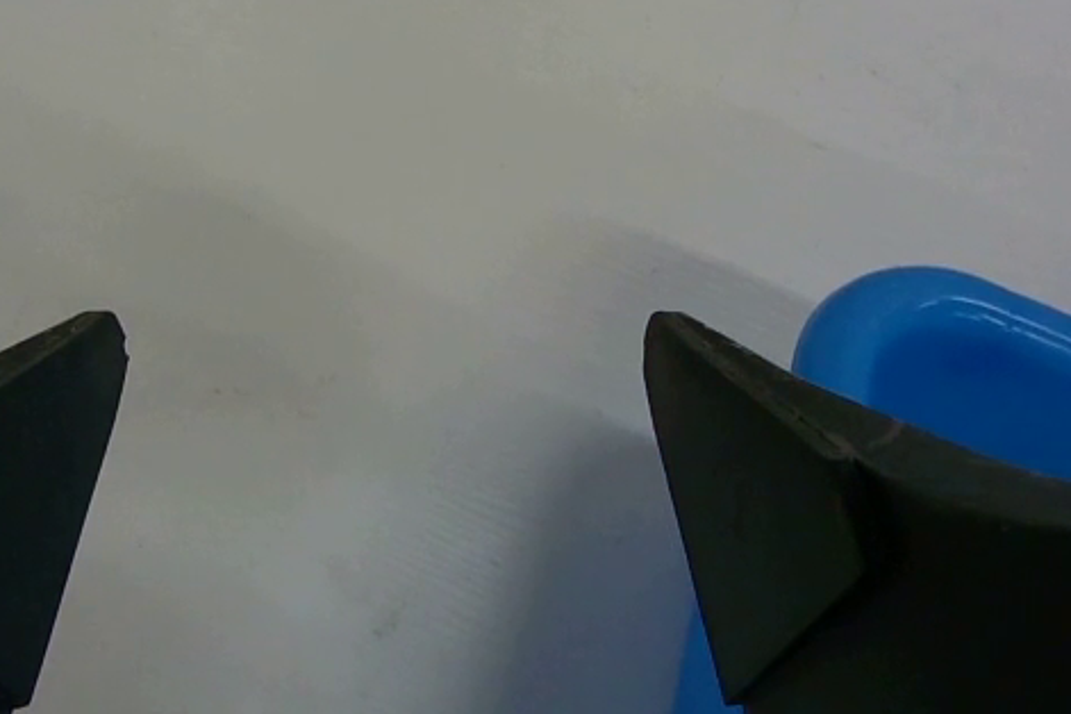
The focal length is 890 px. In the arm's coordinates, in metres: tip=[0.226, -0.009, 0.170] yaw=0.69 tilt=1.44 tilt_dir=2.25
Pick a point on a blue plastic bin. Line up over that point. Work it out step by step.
Blue plastic bin: at (942, 349)
Going straight down, the gripper lands at: (340, 548)
Error right in the picture ~ 0.146 m
Error up in the picture ~ 0.029 m
Picture right, in the arm's axes = (cos(yaw), sin(yaw)) = (cos(0.69), sin(0.69)) = (0.771, 0.637)
Picture up, in the arm's axes = (-sin(yaw), cos(yaw)) = (-0.637, 0.771)
Move = error right * picture right + error up * picture up = 0.146 * (0.771, 0.637) + 0.029 * (-0.637, 0.771) = (0.094, 0.115) m
Goal = tip + move = (0.226, -0.009) + (0.094, 0.115) = (0.320, 0.106) m
Length of the move = sqrt(0.094**2 + 0.115**2) = 0.149 m
Lined up to begin with (within 0.02 m)? 0.149 >= 0.02, so no
